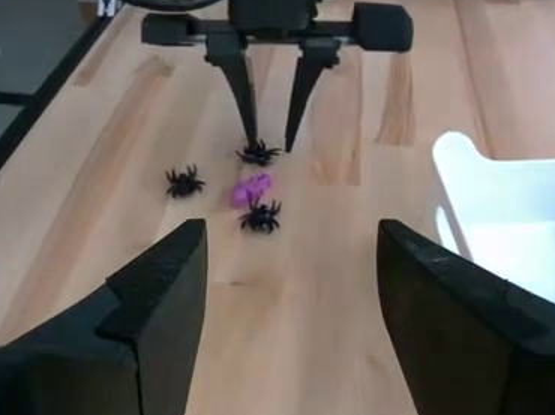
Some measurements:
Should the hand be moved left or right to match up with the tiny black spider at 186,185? left
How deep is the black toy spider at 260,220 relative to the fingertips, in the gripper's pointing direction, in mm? about 199 mm
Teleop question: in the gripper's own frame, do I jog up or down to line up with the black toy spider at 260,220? down
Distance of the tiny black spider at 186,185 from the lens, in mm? about 354 mm
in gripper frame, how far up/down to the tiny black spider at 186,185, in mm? 82 mm down
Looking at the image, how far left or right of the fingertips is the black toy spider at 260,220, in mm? 8 mm to the left
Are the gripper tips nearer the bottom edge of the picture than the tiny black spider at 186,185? yes
